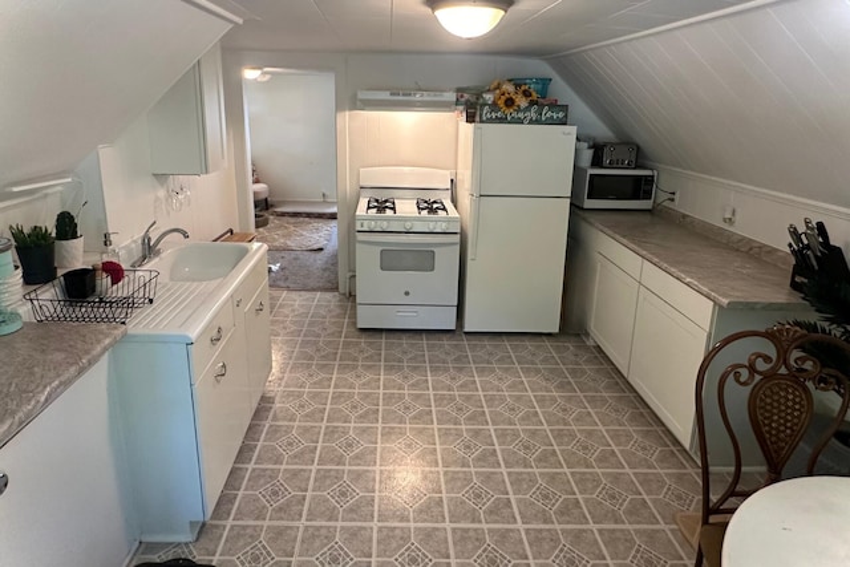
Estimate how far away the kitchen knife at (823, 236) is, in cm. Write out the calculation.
Opposite edges: (818, 220), (827, 248)
True size across the line of sight ≈ 12.0 cm
Size in pixels = sqrt((827 - 818)^2 + (248 - 220)^2) = 29 px
Focal length ≈ 580 px
Distance from the camera = focal length * true size / size in pixels = 580 * 12.0 / 29 = 240.0 cm
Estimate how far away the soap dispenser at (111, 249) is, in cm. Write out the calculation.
Opposite edges: (110, 231), (110, 260)
True size across the line of sight ≈ 12.7 cm
Size in pixels = 260 - 231 = 29 px
Distance from the camera = focal length * true size / size in pixels = 580 * 12.7 / 29 = 254.0 cm
